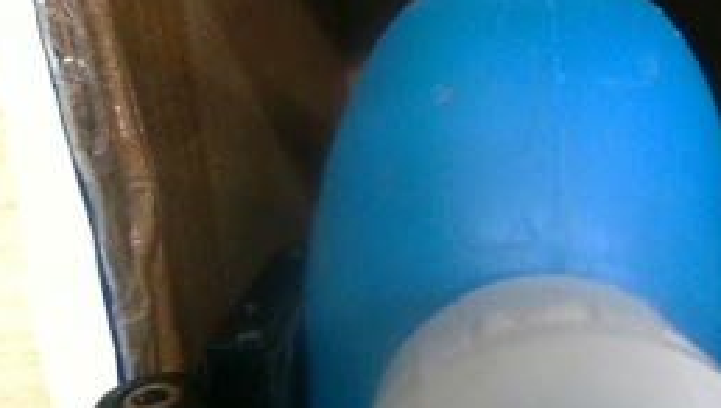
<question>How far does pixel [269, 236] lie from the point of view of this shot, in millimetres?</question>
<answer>106 mm</answer>
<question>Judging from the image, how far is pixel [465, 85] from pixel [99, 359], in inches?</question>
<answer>10.1 in</answer>
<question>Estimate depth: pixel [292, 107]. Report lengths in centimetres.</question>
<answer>14.3 cm</answer>
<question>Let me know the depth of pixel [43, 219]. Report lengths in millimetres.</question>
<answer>271 mm</answer>
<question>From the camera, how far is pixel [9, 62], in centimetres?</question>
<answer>25.9 cm</answer>
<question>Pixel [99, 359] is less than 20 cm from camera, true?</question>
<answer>no</answer>
